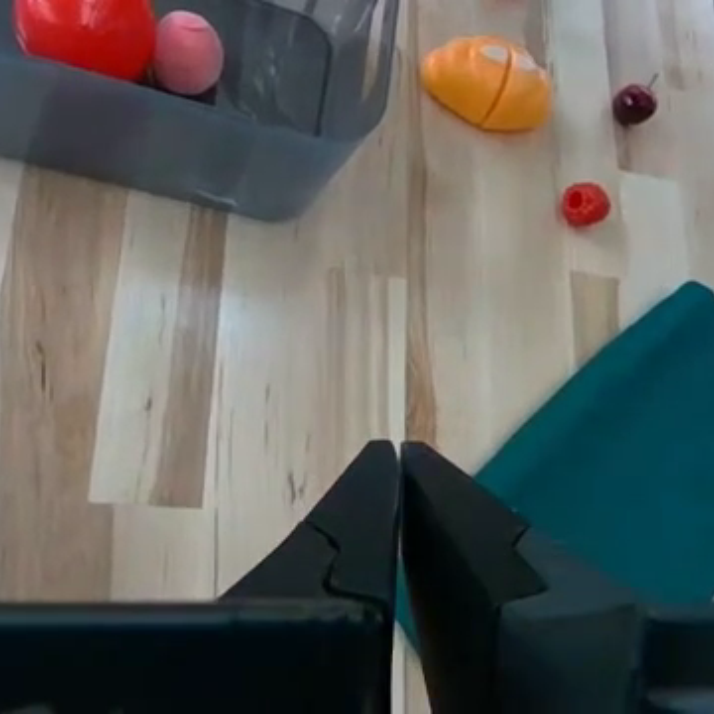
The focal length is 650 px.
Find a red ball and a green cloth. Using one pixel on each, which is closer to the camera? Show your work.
Red ball: pixel (88, 32), depth ≈ 25.3 cm
Green cloth: pixel (647, 469), depth ≈ 32.0 cm
Compare the depths: 25.3 < 32.0
Answer: red ball
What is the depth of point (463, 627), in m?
0.071
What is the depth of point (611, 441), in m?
0.318
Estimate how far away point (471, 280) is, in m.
0.327
